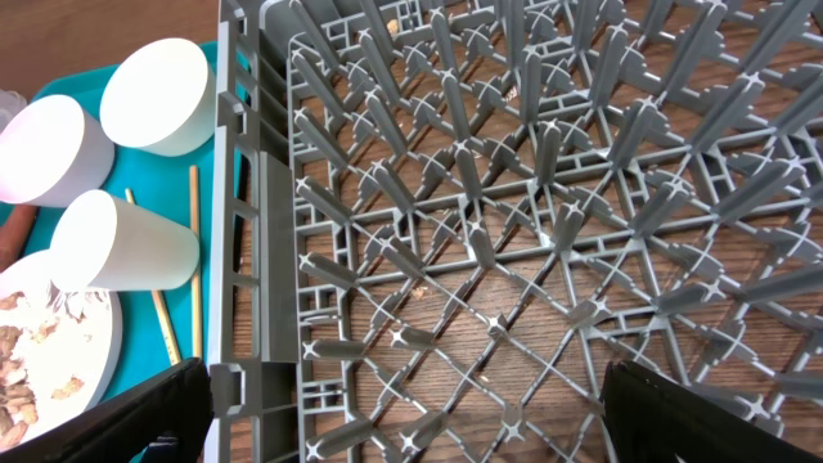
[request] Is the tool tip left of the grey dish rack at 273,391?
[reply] no
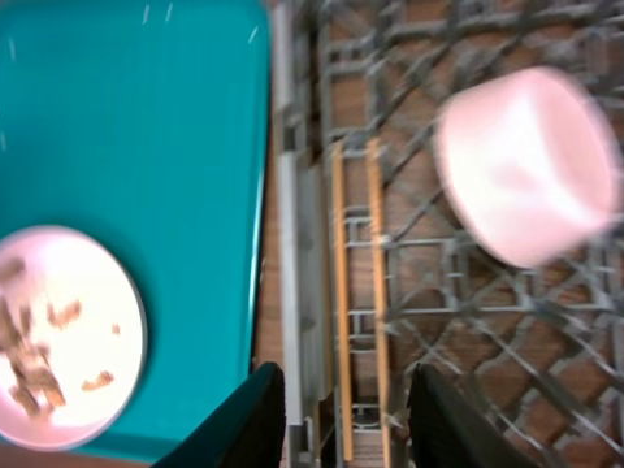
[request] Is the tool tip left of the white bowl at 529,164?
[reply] yes
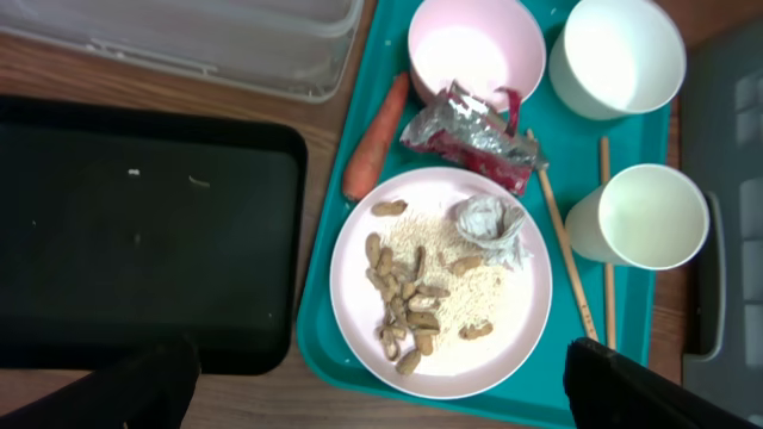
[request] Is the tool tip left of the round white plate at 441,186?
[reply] yes
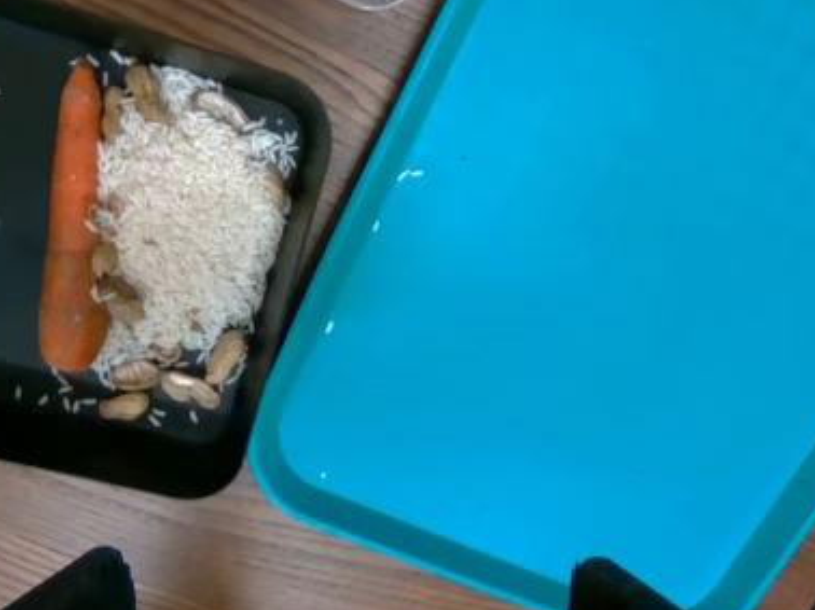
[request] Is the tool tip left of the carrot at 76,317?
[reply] no
